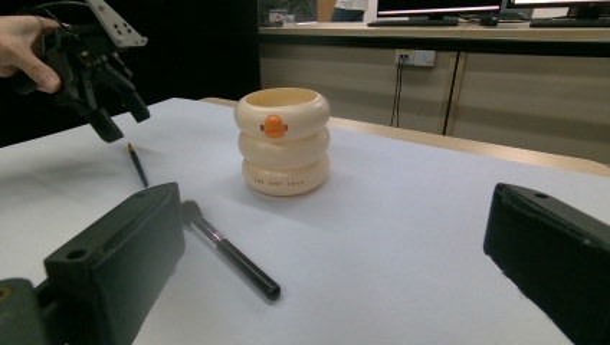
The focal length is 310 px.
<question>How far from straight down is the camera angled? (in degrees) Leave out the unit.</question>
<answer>62</answer>
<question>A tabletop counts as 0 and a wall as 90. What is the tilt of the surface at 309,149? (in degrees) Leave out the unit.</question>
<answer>84</answer>
